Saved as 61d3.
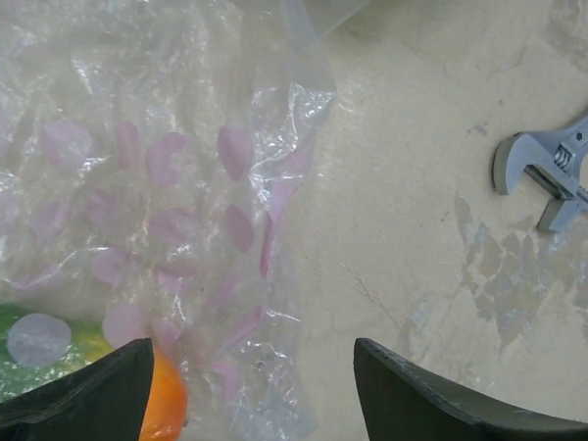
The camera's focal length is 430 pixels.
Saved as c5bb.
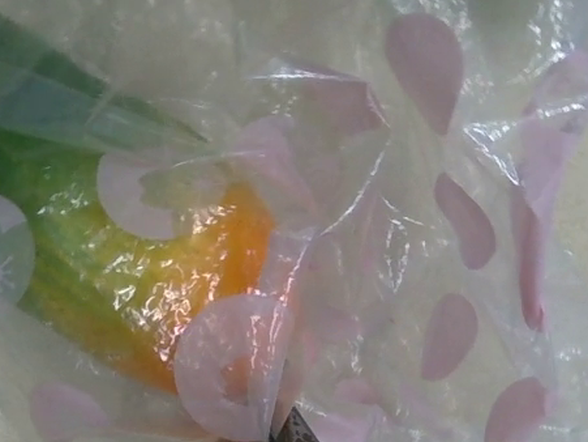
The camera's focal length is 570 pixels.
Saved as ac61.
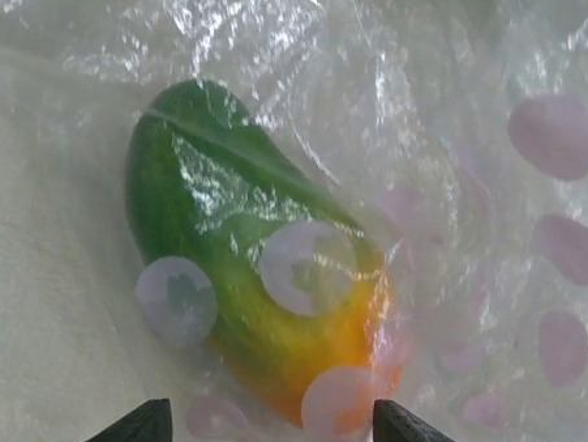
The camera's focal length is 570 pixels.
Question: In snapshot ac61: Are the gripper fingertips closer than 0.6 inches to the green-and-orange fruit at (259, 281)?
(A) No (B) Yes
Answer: (A)

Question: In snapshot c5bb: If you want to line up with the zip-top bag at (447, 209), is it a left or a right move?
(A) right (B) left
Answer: (A)

